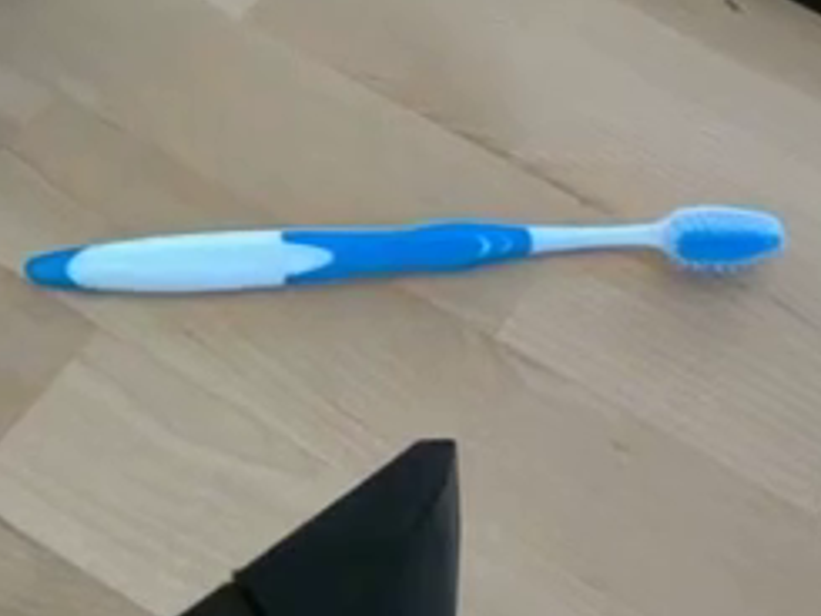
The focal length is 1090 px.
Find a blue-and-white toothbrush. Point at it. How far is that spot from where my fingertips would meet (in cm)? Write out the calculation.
Where the fingertips would meet: at (663, 487), depth ≈ 10.9 cm
Blue-and-white toothbrush: at (400, 252), depth ≈ 26.2 cm
Forward = object depth − fingertip depth = 26.2 − 10.9 = 15.3 cm
Right of the fingertips ≈ -4.9 cm
Down from the fingertips ≈ -3.1 cm
Distance = √(forward² + right² + down²) = √(15.3² + (-4.9)² + (-3.1)²) = 16.4 cm
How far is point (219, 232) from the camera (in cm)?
26.7
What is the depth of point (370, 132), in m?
0.287
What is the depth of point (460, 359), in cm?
26.0
